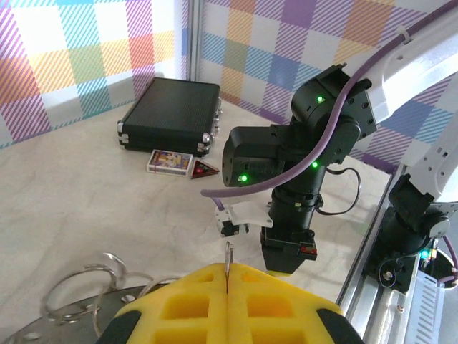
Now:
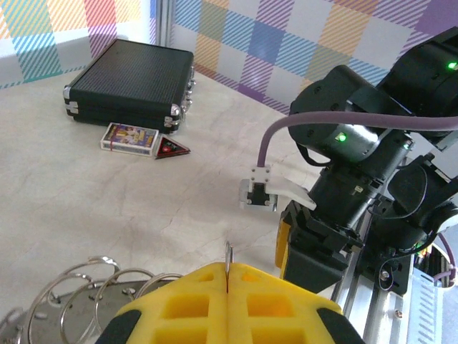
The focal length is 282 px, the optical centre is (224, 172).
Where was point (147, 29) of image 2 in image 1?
[179, 64]
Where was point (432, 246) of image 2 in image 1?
[437, 251]
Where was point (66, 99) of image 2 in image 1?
[119, 133]
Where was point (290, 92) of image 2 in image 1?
hidden
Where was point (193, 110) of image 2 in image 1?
[221, 135]
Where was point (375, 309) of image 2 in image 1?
[379, 304]
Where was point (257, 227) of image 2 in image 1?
hidden
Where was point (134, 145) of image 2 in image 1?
[173, 168]
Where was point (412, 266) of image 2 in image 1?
[417, 269]
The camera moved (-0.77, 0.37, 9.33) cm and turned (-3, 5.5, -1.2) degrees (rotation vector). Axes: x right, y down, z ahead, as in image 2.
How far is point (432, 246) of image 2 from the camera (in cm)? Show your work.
Same point in image 1: (437, 251)
Lens distortion: small
Corrected for the turn = (437, 251) rotated by (3, -5.5, 1.2) degrees = (394, 235)
Disparity in x = 394 - 432 = -38 px
Pixels from centre = 394 - 224 = 170 px
Depth = (focal length · move right - pixels from centre · move ahead) / disparity = (282 · (-0.77) - 170 · 9.33) / (-38) = (-217.14 - 1586.1) / (-38) = -1803.24 / (-38) = 47.5 cm
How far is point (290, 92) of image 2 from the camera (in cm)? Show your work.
Same point in image 1: hidden, so can't triangulate
Depth by eye ≈ 77.1 cm
